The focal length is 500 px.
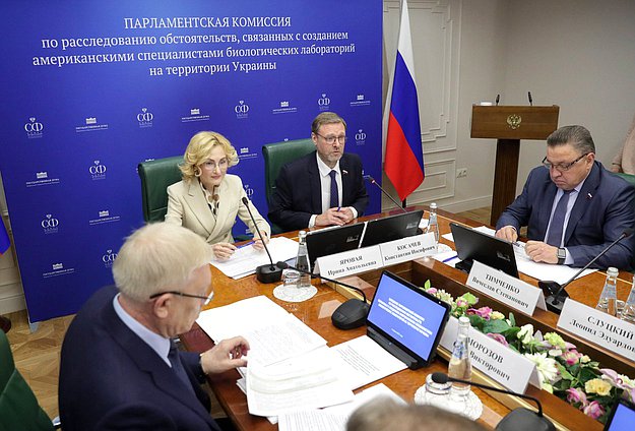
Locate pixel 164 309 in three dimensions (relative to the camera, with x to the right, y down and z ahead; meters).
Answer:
(-0.35, 0.22, 1.15)

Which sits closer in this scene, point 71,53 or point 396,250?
point 396,250

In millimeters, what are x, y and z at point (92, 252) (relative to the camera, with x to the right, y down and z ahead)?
(-1528, 252, 3408)

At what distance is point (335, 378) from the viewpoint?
4.33 ft

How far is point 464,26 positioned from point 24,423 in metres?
4.95

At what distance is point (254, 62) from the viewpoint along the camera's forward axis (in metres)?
3.72

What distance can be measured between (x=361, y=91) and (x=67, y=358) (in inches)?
138

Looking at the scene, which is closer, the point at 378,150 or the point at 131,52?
the point at 131,52

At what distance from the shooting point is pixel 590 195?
2.29 meters

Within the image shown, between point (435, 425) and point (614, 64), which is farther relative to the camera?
point (614, 64)

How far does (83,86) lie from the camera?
3174 mm

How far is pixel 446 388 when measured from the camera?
3.87 feet

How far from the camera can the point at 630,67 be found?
14.4ft

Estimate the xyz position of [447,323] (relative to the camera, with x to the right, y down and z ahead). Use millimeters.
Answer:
(357, 297, 1374)

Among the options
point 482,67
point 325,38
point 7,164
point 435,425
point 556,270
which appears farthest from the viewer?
point 482,67

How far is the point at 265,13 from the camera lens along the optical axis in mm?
3678

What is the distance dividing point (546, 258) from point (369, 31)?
2719 millimetres

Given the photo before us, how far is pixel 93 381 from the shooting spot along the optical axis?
1.04m

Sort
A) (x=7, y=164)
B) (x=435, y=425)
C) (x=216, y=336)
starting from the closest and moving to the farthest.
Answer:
(x=435, y=425) < (x=216, y=336) < (x=7, y=164)

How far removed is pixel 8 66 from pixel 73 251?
120cm

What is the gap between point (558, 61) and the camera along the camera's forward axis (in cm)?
486

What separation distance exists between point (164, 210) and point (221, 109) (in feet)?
4.12

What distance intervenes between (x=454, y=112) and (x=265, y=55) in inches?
90.5
